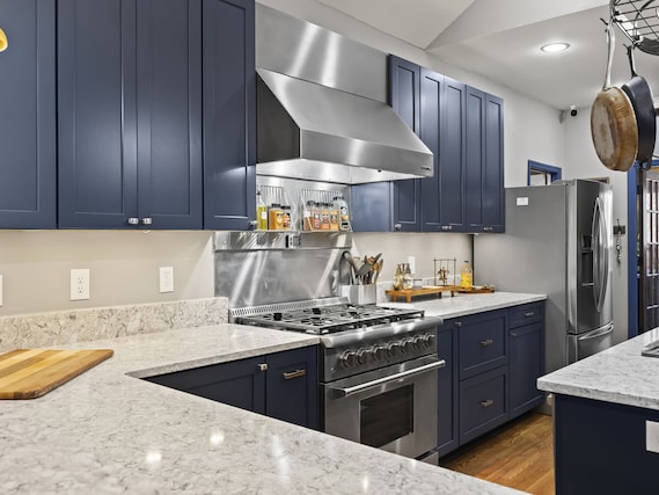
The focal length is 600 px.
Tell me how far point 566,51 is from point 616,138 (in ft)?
8.95

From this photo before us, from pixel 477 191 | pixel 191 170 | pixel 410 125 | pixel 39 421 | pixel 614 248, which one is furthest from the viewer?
pixel 614 248

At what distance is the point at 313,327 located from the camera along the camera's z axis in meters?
2.70

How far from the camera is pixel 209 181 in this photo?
103 inches

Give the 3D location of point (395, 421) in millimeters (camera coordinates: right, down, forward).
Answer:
(336, 886, 3057)

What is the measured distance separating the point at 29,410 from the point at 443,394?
255 cm

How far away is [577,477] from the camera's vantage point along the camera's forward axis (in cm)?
179

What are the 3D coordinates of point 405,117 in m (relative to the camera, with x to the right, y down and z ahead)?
(0.49, -0.83, 3.82)

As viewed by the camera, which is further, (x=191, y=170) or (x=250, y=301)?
(x=250, y=301)

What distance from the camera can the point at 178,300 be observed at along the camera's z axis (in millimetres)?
2873

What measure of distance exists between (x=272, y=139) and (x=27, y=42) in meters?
1.11

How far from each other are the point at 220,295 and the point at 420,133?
1759 millimetres

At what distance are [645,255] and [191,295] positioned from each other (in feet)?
16.1

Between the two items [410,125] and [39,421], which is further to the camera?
[410,125]

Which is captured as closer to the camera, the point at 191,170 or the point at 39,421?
the point at 39,421

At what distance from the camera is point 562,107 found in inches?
248

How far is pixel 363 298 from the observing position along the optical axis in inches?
148

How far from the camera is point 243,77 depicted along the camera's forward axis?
2.78 m

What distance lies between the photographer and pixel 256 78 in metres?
2.85

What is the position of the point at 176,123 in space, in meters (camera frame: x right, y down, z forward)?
(-0.64, -0.52, 2.50)

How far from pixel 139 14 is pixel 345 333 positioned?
160 centimetres

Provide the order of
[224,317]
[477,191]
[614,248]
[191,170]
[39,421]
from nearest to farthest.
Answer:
[39,421], [191,170], [224,317], [477,191], [614,248]

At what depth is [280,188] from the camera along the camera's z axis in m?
3.40
